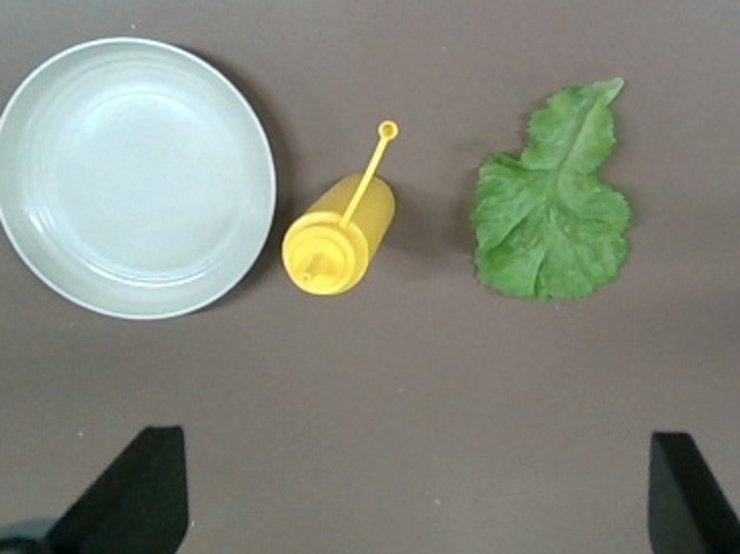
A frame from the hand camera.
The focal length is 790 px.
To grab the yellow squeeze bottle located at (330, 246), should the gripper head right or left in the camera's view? left
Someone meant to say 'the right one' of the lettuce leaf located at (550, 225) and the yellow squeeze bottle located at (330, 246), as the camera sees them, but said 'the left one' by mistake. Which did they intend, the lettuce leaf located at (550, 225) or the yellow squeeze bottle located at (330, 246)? the lettuce leaf
